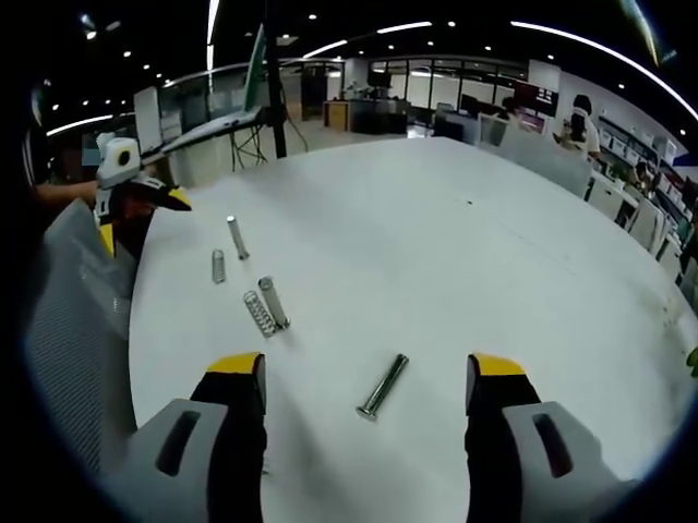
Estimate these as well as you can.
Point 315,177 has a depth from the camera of 48.5 cm.
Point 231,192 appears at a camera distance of 44.1 cm.
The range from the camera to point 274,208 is 37.2 cm.
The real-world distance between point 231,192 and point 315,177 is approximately 19.3 cm.
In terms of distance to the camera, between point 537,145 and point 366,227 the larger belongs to point 537,145.
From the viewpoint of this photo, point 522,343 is 17.7 cm away.
